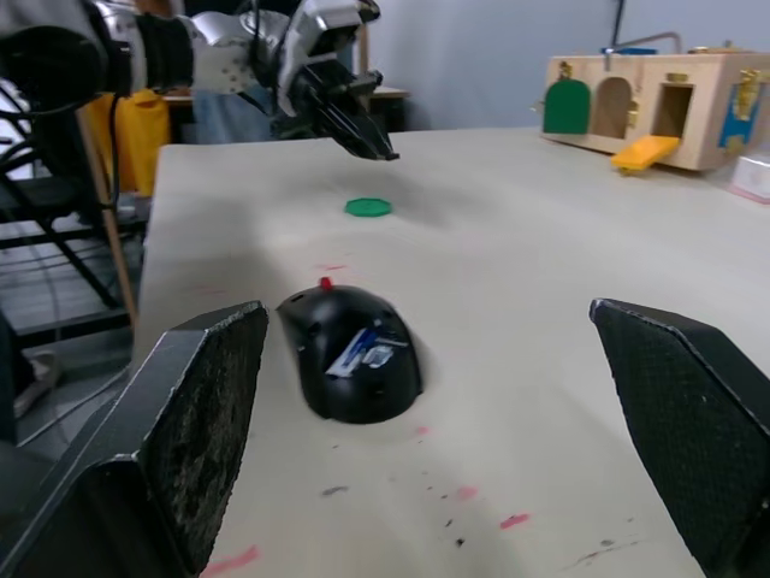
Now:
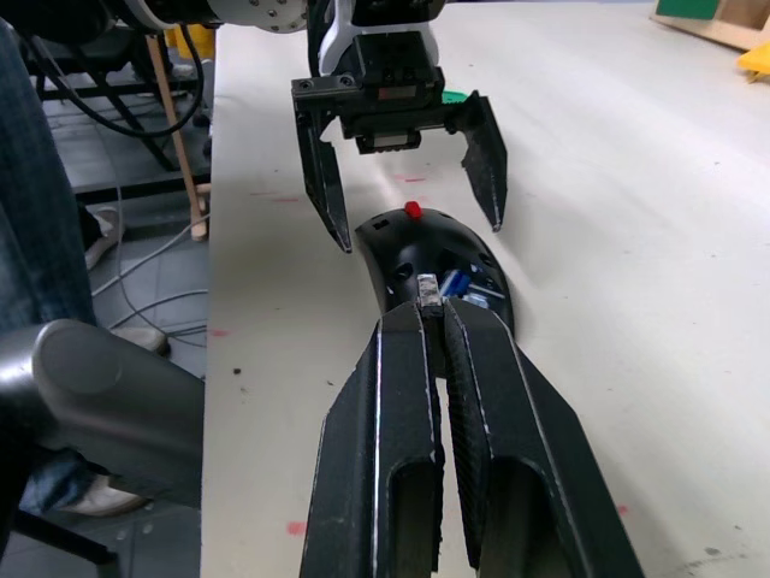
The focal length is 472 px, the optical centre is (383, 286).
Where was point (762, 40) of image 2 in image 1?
[626, 146]
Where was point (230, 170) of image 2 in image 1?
[160, 273]
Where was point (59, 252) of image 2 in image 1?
out of view
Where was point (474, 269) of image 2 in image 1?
[377, 323]
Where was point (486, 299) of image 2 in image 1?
[391, 349]
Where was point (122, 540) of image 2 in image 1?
out of view
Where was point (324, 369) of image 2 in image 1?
hidden
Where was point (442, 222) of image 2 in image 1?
[352, 290]
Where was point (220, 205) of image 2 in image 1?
[148, 302]
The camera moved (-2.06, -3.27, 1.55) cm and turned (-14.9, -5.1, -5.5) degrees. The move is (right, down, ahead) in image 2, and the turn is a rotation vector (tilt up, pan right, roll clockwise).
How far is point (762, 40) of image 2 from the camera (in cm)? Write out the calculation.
Match in image 1: (626, 146)
Lens distortion: too large to triangulate
Estimated depth ≈ 55.8 cm
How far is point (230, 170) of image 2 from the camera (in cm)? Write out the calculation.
Match in image 1: (160, 273)
Lens distortion: small
Corrected for the turn = (160, 273) rotated by (14.9, 5.1, 5.5) degrees = (209, 129)
Parallax in y = 129 − 170 = -41 px
Pixels from centre = 129 − 286 = -157 px
Depth = (focal length × move down − pixels from centre × move ahead) ÷ parallax = (472 × (-3.27) − (-157) × 1.55) ÷ (-41) = (-1543.44 − (-243.35)) ÷ (-41) = -1300.09 ÷ (-41) = 31.7 cm
